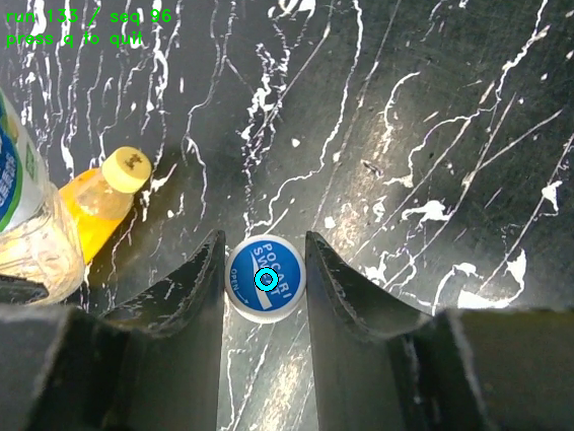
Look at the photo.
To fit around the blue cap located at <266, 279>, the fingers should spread 20 mm.
